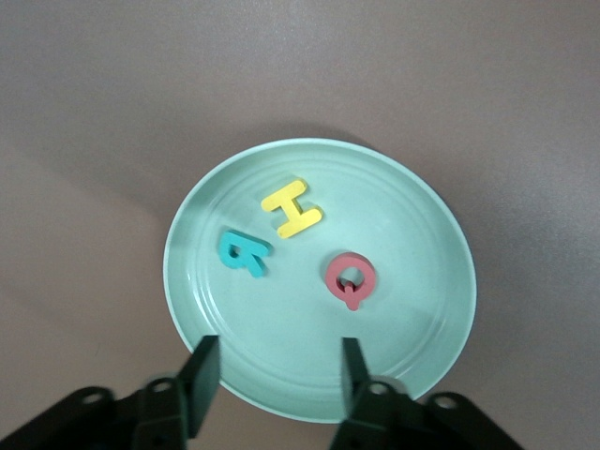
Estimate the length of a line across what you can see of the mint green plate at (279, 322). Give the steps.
Real size ≈ 19.7 cm
Opposite edges: (174, 321), (462, 234)
Size in the image = sqrt((462 - 174)^2 + (321 - 234)^2) = 301 px
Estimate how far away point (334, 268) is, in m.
0.241
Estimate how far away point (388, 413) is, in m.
0.103
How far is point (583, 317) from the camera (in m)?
0.235
